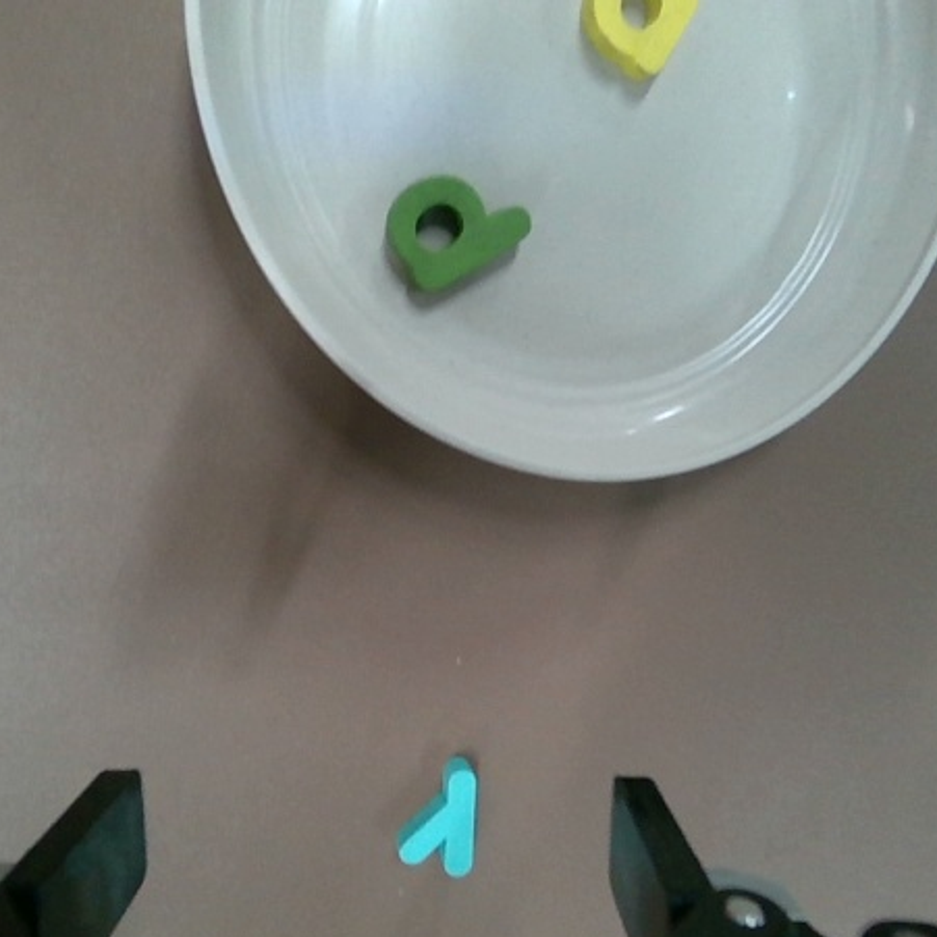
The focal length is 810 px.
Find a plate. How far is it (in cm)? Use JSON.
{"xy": [744, 212], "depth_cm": 21.9}
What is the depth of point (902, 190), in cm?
21.5
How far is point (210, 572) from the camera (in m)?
0.209
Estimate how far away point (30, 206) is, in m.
0.182
